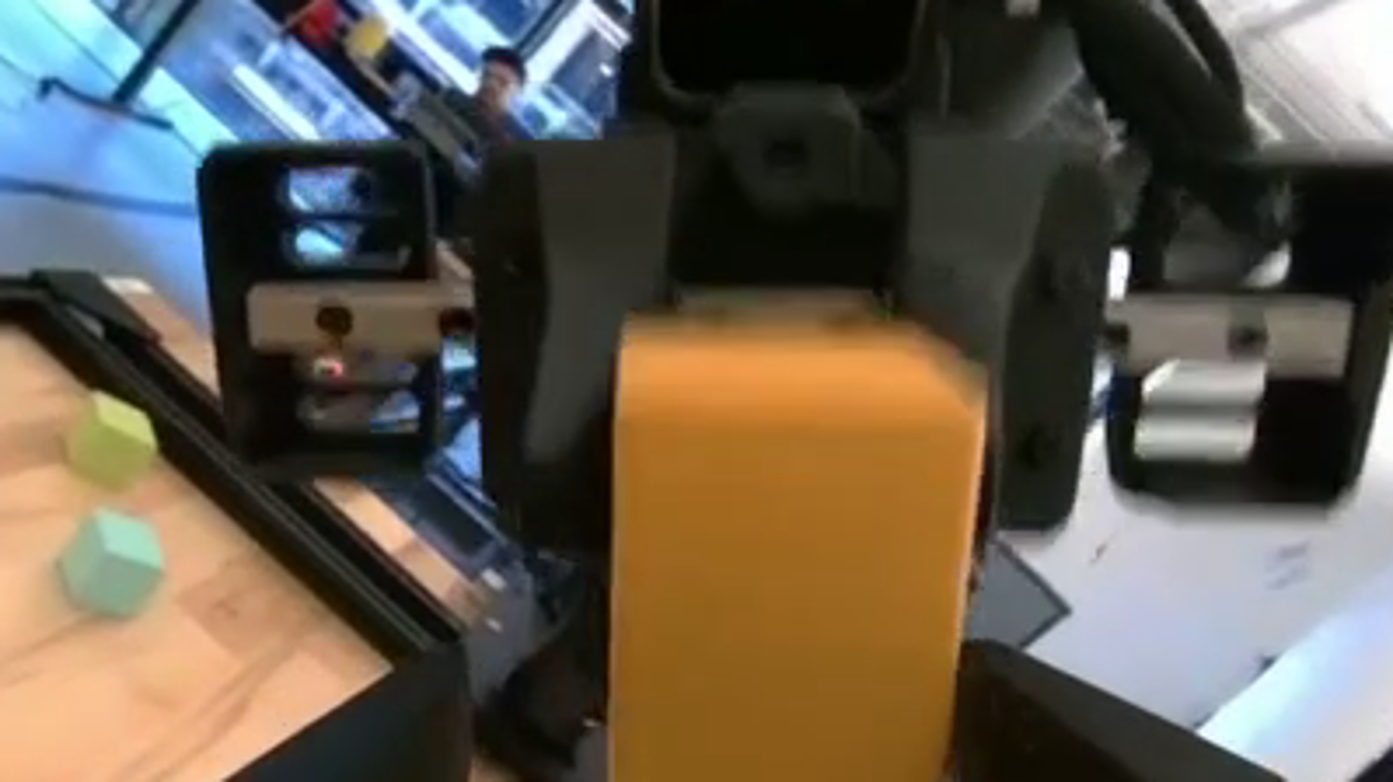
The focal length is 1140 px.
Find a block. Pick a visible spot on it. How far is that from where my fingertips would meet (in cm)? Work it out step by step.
Where the fingertips would meet: at (709, 698), depth: about 11.0 cm
Block: at (787, 665), depth: about 9.3 cm
Forward = object depth - fingertip depth = 9.3 - 11.0 = -1.7 cm
Right of the fingertips: about 0.5 cm
Down from the fingertips: about -0.6 cm
Distance = sqrt(forward^2 + right^2 + down^2) = sqrt((-1.7)^2 + 0.5^2 + (-0.6)^2) = 1.9 cm
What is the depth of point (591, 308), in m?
0.13
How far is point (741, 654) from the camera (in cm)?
9.3
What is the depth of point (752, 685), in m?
0.09
